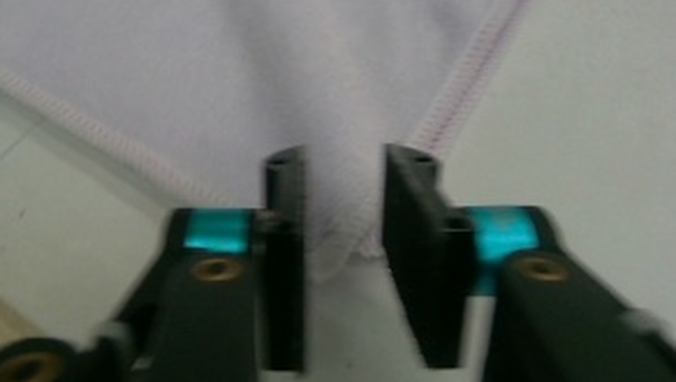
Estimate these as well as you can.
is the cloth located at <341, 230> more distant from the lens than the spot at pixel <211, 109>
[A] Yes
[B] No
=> B
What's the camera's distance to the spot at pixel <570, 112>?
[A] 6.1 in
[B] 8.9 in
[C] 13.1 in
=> A
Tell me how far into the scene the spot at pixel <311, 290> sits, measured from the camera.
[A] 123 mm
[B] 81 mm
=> A
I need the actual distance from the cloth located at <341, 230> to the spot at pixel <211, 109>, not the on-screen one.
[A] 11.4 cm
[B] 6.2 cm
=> B
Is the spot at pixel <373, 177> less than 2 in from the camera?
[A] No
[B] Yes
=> A
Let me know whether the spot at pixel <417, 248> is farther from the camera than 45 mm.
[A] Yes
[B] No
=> A
